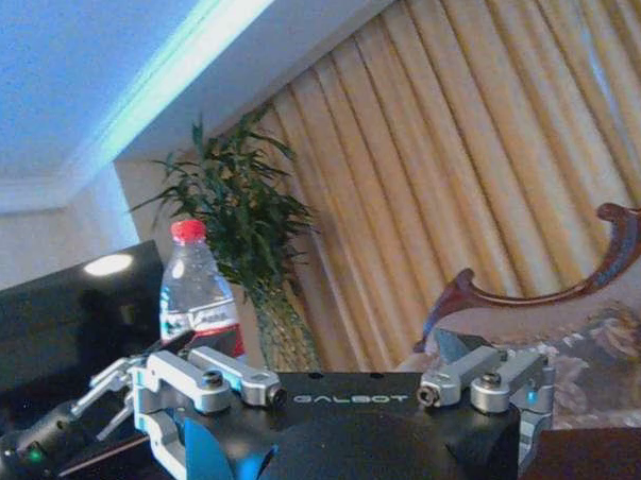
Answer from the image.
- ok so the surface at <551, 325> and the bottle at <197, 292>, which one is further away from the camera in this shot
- It's the surface at <551, 325>.
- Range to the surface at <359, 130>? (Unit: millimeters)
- Roughly 2509mm from the viewpoint.
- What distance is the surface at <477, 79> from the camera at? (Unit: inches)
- Roughly 82.1in from the viewpoint.
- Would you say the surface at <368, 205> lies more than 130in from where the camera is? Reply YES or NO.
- NO
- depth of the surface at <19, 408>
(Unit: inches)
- Approximately 81.3in.
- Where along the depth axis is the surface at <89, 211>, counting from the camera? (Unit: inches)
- Somewhere near 115.2in.
